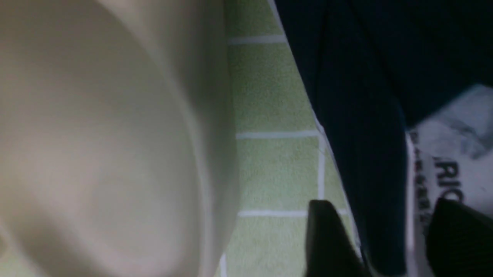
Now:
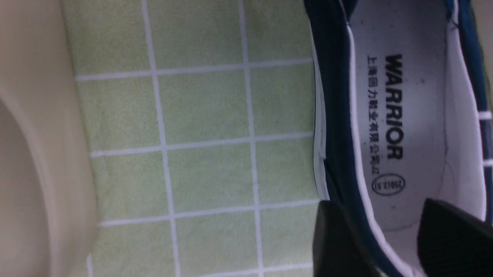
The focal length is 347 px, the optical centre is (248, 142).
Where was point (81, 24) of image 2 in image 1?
out of view
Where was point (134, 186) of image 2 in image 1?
[281, 176]
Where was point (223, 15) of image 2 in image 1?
out of view
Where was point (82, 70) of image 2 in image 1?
[232, 28]
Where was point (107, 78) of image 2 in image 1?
[262, 40]
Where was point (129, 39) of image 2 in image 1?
out of view
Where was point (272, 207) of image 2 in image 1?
hidden
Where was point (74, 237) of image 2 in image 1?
[223, 239]
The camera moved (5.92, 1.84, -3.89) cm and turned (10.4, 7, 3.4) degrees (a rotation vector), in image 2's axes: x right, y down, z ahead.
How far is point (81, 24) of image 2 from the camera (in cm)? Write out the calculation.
In image 1: out of view, so can't triangulate
Depth by eye ≈ 17.3 cm
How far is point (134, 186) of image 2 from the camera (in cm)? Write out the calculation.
In image 1: (281, 176)
Lens distortion: small
With the camera's turn undone = (281, 176) rotated by (-10.4, -7, -3.4) degrees = (243, 240)
Shift in x = 243 − 134 = 109 px
Pixels from centre = 243 − 248 = -5 px
Depth = (focal length × move right − pixels from centre × move ahead) ÷ shift = (347 × 5.92 − (-5) × (-3.89)) ÷ 109 = (2054.24 − 19.45) ÷ 109 = 2034.79 ÷ 109 = 18.7 cm
